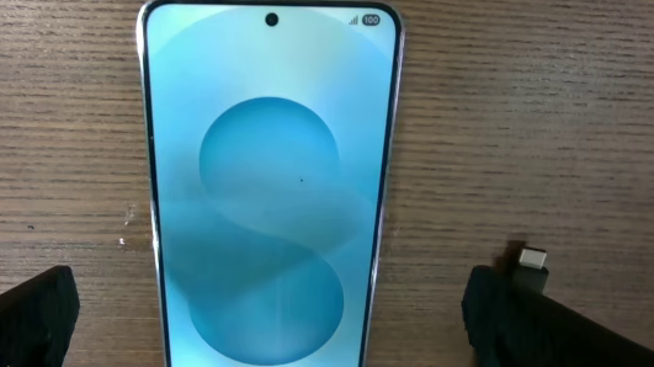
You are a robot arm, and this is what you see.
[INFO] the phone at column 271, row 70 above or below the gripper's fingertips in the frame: above
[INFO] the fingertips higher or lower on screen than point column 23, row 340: higher
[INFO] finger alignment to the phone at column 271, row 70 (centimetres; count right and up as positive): +0.0, +4.3
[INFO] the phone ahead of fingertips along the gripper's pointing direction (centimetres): 3.7
